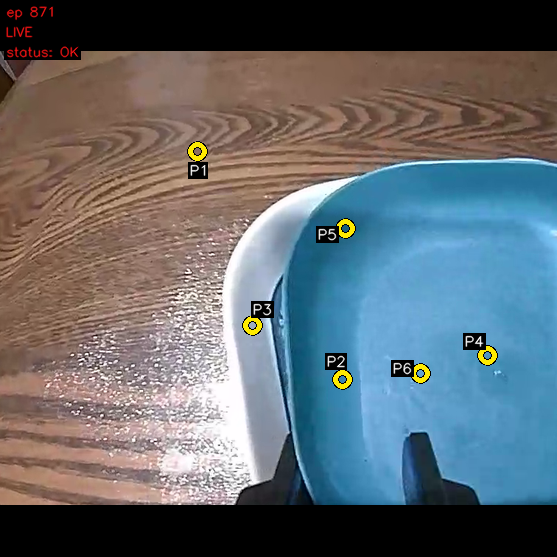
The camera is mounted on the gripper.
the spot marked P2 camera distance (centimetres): 12.6
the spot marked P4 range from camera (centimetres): 12.5
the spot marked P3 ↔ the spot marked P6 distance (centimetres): 5.1
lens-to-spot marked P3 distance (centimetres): 13.1
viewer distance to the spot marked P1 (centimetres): 19.7
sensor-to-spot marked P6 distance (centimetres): 12.5
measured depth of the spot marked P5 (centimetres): 13.9
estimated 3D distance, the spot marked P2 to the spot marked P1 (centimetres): 12.4
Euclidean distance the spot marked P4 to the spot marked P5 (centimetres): 5.9
